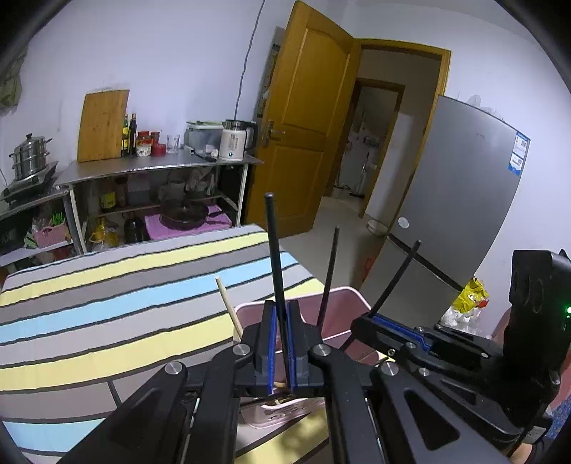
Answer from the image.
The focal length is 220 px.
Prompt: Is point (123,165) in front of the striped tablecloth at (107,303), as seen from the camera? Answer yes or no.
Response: no

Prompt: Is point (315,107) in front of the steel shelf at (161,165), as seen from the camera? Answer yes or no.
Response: no

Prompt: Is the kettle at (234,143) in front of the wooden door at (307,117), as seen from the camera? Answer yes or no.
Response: yes

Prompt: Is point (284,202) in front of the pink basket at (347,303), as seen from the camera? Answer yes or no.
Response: no

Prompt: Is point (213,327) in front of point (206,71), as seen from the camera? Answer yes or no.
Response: yes

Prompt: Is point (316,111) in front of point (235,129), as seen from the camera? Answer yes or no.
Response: no

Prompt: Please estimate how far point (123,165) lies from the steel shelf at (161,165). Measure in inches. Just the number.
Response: 9

